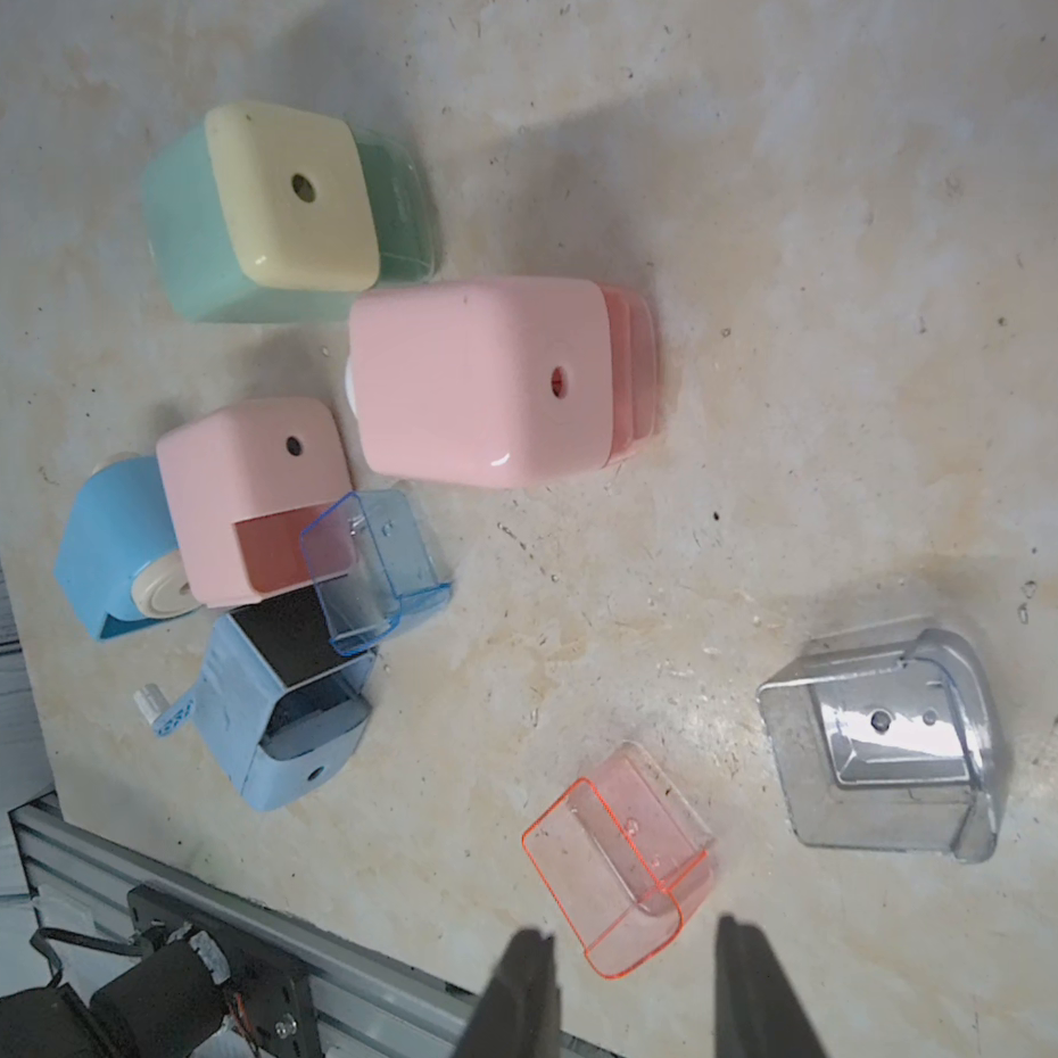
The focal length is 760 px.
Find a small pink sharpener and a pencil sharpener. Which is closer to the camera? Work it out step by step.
Small pink sharpener: at (501, 373), depth ~ 20.1 cm
Pencil sharpener: at (288, 213), depth ~ 24.3 cm
Compare the depths: 20.1 < 24.3
Closer to the camera: small pink sharpener
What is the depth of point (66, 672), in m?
0.570
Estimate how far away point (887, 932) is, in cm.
25.9
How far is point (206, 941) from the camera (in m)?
0.489
